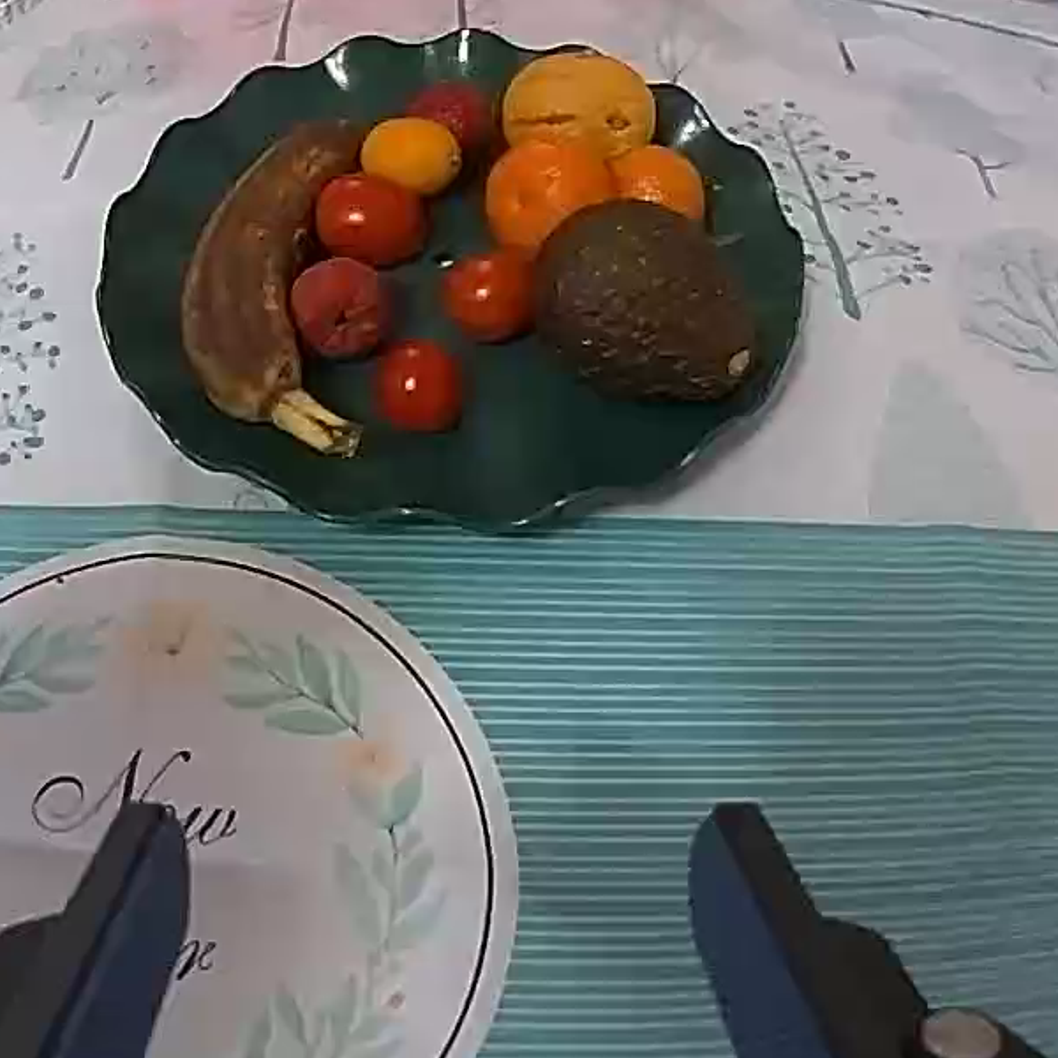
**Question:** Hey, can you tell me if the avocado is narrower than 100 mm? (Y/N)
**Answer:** Y

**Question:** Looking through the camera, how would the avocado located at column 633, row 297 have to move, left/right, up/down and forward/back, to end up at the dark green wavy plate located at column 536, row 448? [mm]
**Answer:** 26 to the left, 42 down, 25 forward

